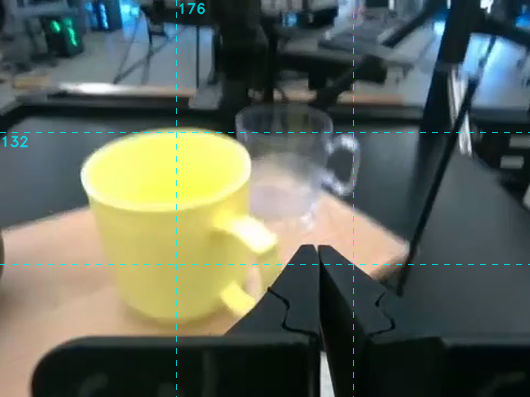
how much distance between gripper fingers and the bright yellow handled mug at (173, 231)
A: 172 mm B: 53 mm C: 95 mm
C
